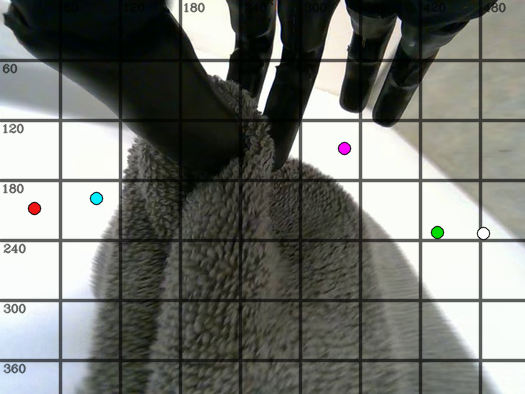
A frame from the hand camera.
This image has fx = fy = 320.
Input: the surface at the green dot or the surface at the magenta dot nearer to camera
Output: the surface at the green dot
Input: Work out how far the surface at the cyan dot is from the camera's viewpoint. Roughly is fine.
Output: about 36cm
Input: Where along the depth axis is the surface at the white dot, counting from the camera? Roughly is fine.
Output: about 51cm
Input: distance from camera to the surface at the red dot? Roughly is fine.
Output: about 32cm
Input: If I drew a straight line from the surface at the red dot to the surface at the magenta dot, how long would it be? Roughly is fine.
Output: about 46cm
